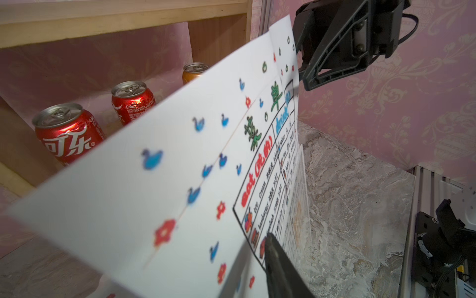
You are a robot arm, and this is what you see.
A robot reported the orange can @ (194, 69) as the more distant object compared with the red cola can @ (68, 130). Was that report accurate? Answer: yes
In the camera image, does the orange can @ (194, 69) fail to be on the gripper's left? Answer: no
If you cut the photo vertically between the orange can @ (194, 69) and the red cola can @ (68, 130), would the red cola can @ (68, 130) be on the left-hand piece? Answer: yes
